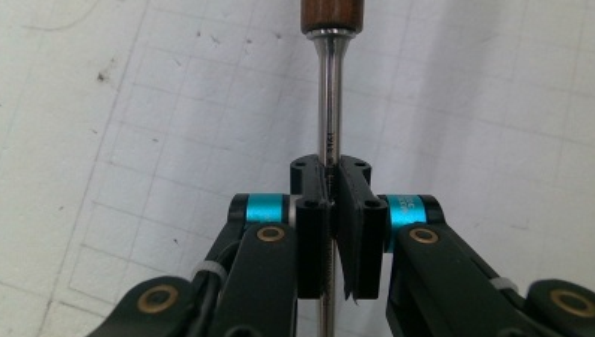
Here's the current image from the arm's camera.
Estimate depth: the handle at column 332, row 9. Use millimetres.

Somewhere near 86 millimetres.

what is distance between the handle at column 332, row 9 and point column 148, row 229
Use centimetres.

About 11.9 centimetres, straight-line.

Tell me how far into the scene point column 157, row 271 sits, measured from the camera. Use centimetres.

I'd say 14.2 centimetres.

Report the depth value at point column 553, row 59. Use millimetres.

Close to 138 millimetres.

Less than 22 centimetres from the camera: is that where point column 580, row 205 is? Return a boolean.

true

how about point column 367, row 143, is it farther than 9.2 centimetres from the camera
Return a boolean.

true

